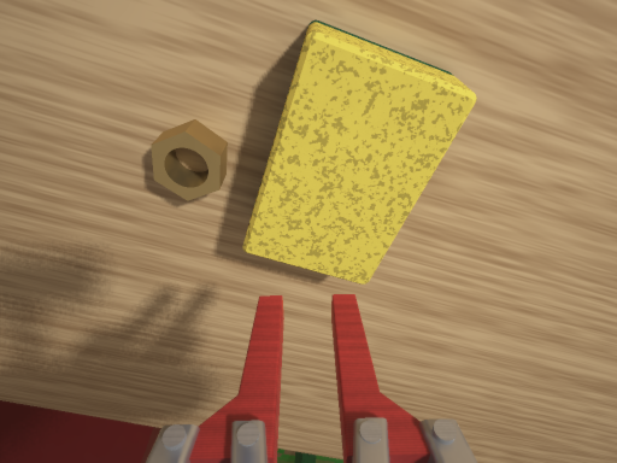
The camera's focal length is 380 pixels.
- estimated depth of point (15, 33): 6 in
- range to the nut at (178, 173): 8 in
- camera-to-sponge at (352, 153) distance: 6 in
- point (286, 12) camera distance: 6 in
